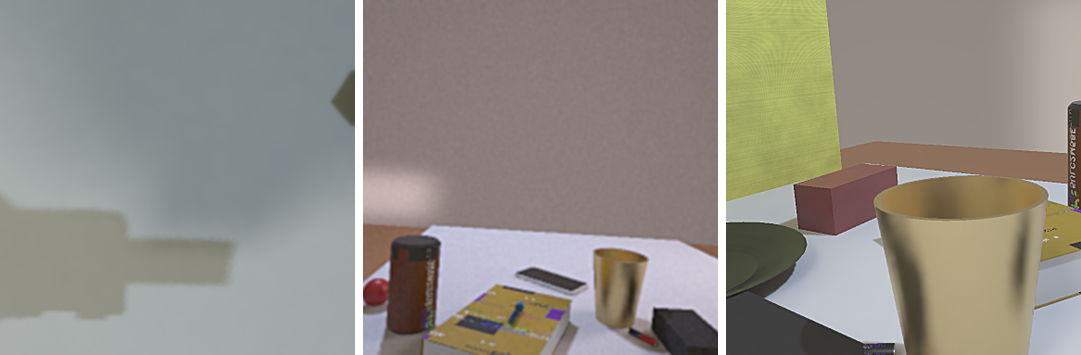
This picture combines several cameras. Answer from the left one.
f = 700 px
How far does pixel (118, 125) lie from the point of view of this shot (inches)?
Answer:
4.1 in
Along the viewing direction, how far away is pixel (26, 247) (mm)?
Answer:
120 mm
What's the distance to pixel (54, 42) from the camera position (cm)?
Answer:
9.4 cm
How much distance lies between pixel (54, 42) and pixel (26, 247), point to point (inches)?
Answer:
1.6 in
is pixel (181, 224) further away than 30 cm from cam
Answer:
no
